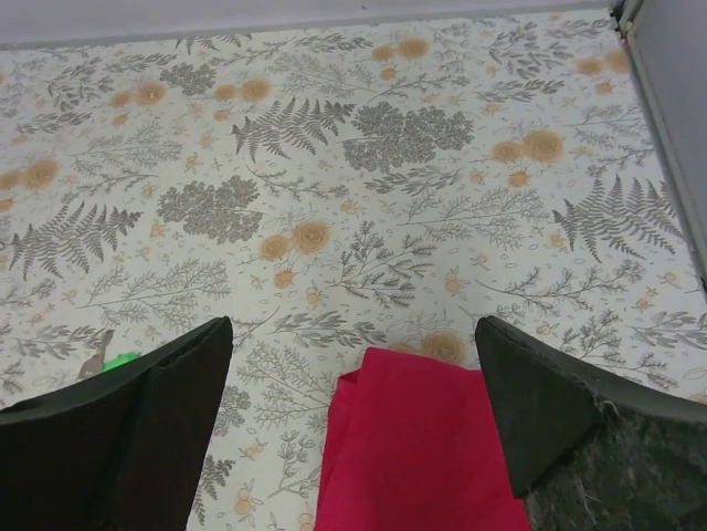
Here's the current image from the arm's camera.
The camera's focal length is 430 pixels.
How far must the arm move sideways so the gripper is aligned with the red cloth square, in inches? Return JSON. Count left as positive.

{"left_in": -2}

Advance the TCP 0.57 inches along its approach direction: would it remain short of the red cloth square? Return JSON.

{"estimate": true}

